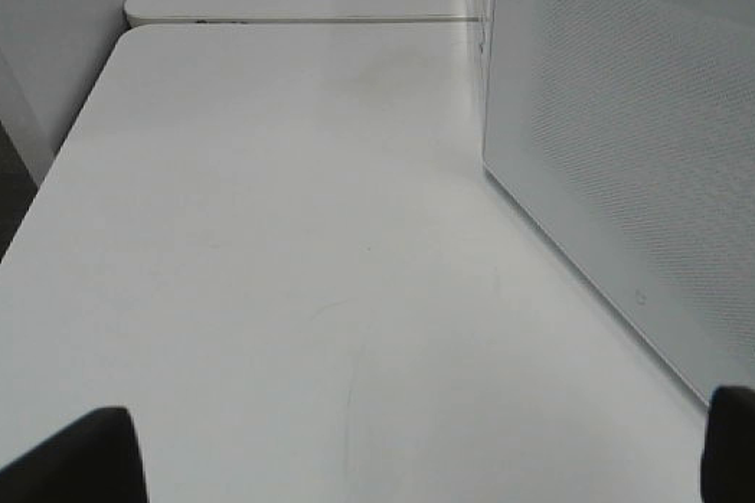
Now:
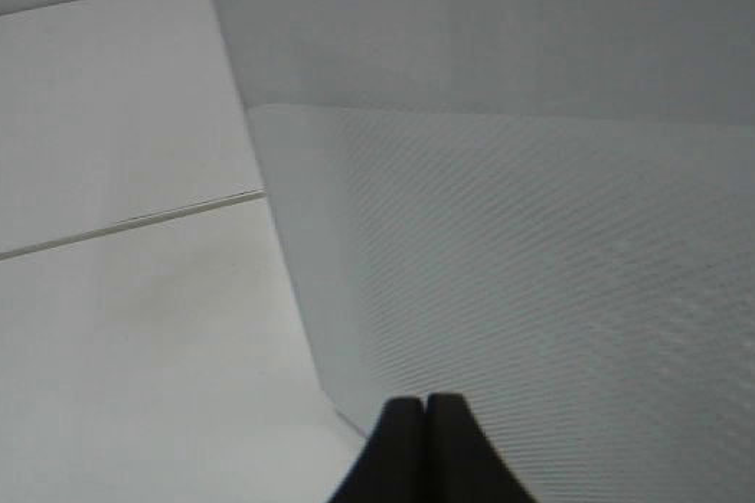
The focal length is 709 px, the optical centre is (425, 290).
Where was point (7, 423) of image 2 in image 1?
[269, 133]
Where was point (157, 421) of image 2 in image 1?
[367, 155]
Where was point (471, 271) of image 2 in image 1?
[615, 72]
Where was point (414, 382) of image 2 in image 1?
[554, 148]
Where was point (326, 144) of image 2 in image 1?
out of view
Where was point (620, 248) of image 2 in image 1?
[697, 63]
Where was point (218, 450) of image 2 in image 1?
[405, 180]
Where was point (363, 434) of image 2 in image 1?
[501, 194]
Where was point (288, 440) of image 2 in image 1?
[451, 185]
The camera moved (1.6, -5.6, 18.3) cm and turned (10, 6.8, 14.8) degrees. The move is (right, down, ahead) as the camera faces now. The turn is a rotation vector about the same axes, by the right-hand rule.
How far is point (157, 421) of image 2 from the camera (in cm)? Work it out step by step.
Same point in image 1: (367, 155)
Lens distortion: small
Corrected for the turn = (367, 155) rotated by (-10, -6.8, -14.8) degrees = (266, 308)
Disparity in y = 308 - 421 = -113 px
Pixels from centre = 308 - 290 = 18 px
Depth = (focal length · move down - pixels from centre · move ahead) / disparity = (709 · (-5.6) - 18 · 18.3) / (-113) = (-3970.4 - 329.4) / (-113) = -4299.8 / (-113) = 38.1 cm
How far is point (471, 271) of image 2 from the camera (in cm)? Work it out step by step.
Same point in image 1: (615, 72)
Lens distortion: small
Corrected for the turn = (615, 72) rotated by (-10, -6.8, -14.8) degrees = (480, 176)
Disparity in y = 176 - 271 = -95 px
Pixels from centre = 176 - 290 = -114 px
Depth = (focal length · move down - pixels from centre · move ahead) / disparity = (709 · (-5.6) - (-114) · 18.3) / (-95) = (-3970.4 - (-2086.2)) / (-95) = -1884.2 / (-95) = 19.8 cm
